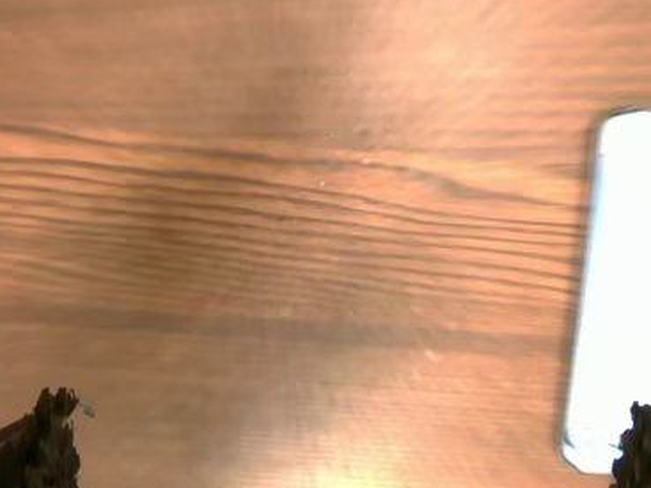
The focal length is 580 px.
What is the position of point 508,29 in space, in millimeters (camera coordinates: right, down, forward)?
(74, -87, 228)

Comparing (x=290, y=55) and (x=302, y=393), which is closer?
(x=290, y=55)

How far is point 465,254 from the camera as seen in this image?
24.4cm

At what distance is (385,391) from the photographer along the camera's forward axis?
0.256m

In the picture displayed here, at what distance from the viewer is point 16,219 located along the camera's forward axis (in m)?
0.240

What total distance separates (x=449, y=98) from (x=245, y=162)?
87 mm

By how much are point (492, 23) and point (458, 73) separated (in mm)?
24

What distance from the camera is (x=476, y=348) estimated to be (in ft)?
0.829

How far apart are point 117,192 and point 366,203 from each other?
10.2 centimetres

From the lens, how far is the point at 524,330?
25.1cm

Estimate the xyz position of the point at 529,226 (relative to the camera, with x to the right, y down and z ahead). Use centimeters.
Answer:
(8.7, -0.8, 24.3)

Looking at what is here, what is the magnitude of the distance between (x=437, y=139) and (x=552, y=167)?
0.167 feet

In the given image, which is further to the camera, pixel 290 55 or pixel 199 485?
pixel 199 485

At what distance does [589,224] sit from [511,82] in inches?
2.73

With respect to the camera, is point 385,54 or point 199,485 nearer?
point 385,54

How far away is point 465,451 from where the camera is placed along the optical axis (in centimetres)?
26.2

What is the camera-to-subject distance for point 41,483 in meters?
0.088

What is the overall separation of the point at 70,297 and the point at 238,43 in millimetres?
126

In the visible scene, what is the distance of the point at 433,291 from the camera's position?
0.247 m

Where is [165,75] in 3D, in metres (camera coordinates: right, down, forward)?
(-0.063, -0.067, 0.230)

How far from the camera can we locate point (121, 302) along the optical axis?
0.247 m
